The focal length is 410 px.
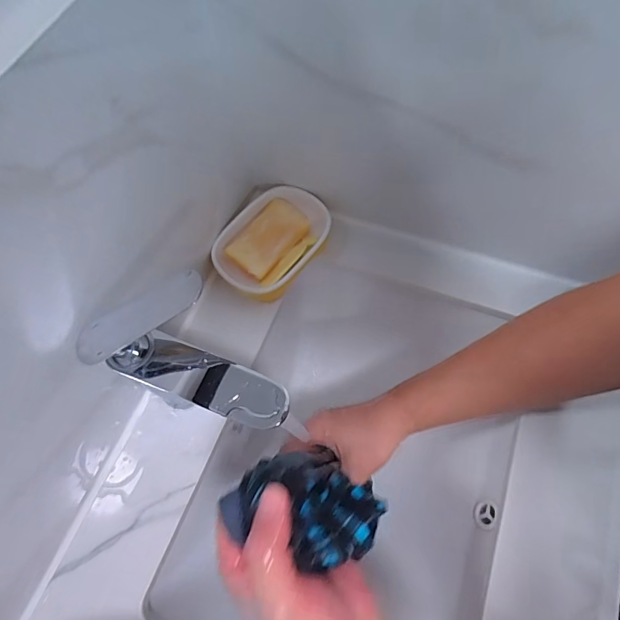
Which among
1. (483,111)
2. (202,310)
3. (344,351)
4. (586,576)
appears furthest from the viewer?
(344,351)

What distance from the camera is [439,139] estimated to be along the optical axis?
0.37 m

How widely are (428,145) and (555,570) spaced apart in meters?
0.40

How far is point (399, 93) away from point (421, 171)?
0.09 m

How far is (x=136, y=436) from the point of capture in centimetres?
43.9

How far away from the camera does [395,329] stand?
0.55m

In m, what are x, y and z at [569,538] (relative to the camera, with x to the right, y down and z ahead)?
(0.237, 0.209, 0.378)

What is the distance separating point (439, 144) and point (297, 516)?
32.7 centimetres

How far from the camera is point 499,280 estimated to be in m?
0.47

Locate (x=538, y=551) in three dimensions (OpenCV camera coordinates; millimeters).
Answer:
(208, 220, 377)

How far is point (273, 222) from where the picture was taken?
500 mm

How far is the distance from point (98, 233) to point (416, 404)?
317 mm

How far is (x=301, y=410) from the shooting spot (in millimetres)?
608

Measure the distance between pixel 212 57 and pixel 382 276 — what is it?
287 mm

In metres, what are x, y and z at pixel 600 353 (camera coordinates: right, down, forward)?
(0.224, 0.033, 0.319)

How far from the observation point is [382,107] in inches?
14.40

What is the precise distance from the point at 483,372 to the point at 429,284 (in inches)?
5.67

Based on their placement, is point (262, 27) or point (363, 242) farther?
point (363, 242)

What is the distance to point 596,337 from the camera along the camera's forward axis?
321 mm

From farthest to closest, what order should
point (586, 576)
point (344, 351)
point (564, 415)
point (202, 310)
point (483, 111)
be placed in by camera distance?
point (344, 351) > point (202, 310) > point (564, 415) > point (586, 576) > point (483, 111)

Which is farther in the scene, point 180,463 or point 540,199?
point 180,463

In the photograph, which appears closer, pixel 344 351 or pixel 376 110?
pixel 376 110

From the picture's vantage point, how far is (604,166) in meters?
0.34
